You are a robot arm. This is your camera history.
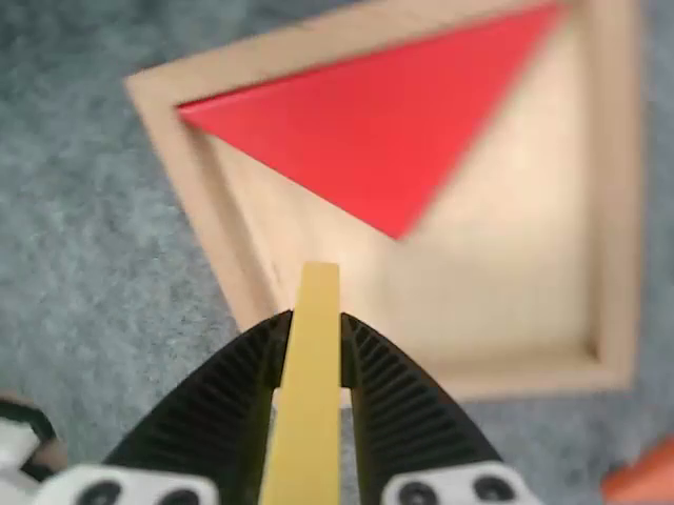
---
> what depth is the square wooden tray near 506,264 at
15 centimetres
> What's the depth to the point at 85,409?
21 centimetres
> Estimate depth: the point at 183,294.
17 centimetres
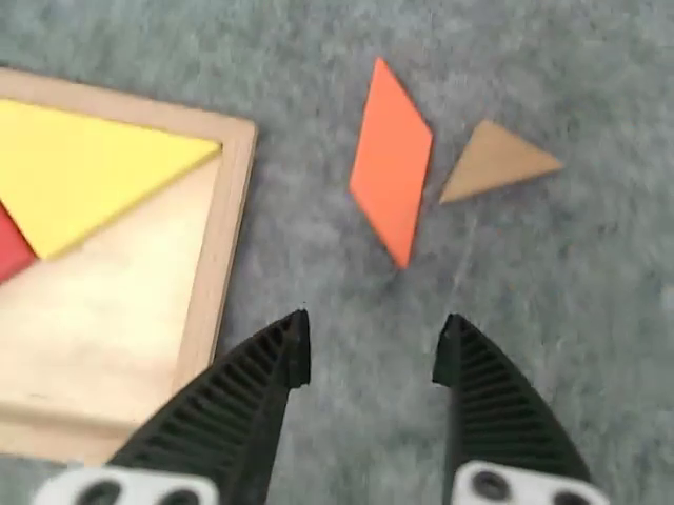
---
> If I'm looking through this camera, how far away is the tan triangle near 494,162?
18 centimetres
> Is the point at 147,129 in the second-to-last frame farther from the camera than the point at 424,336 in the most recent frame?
nope
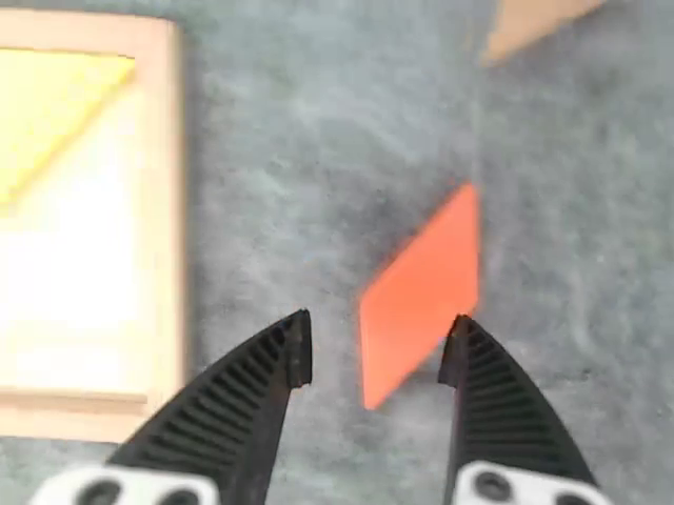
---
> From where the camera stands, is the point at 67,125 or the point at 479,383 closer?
the point at 479,383
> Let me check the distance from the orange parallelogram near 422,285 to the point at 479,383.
5 centimetres
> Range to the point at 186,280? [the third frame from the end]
17 centimetres
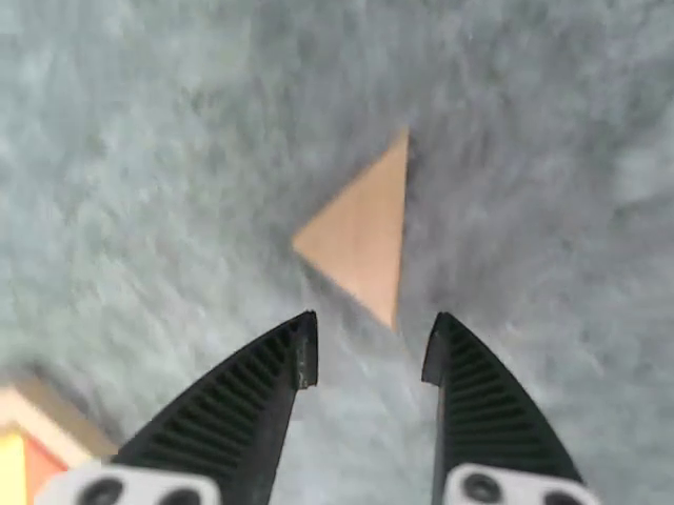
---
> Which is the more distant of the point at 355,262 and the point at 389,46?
the point at 355,262
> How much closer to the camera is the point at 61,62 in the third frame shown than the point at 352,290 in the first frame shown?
4 centimetres
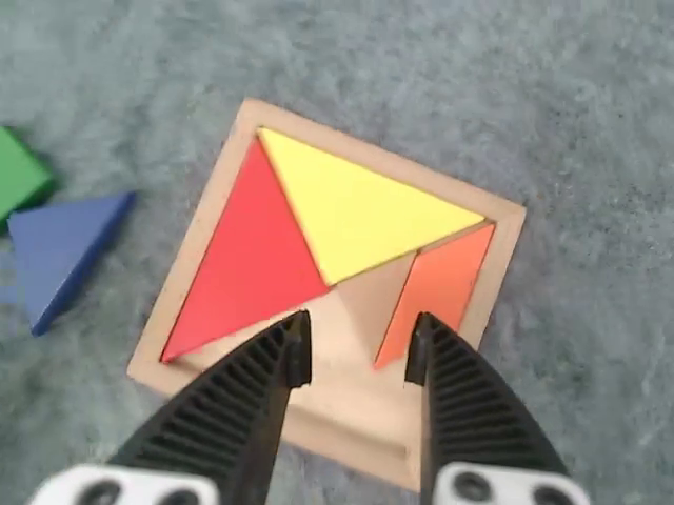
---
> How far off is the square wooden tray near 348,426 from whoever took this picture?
19 centimetres
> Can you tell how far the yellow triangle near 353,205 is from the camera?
19 centimetres
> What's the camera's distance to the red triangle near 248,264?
19 centimetres
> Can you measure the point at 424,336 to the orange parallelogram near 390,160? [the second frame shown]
7 centimetres
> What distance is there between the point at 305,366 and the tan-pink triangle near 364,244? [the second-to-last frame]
3 centimetres
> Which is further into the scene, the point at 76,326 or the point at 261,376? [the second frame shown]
the point at 76,326
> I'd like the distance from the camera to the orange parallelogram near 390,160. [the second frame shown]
17 centimetres
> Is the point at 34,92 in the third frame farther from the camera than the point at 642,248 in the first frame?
nope
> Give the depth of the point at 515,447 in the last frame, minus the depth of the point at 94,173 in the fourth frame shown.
-3 centimetres
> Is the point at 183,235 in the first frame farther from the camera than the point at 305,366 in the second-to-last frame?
yep
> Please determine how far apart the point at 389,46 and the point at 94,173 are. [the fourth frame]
7 centimetres
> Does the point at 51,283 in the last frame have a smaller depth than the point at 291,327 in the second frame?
nope
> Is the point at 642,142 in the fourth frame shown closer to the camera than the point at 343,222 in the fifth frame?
yep
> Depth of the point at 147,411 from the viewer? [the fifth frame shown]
19 centimetres
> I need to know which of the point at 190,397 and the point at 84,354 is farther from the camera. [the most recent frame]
the point at 84,354
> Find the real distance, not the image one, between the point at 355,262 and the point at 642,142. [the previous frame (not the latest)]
7 centimetres
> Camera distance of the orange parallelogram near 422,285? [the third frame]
14 centimetres
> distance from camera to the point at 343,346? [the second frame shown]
17 centimetres
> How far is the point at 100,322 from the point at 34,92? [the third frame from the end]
7 centimetres
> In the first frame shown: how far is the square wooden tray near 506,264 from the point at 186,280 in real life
11 centimetres
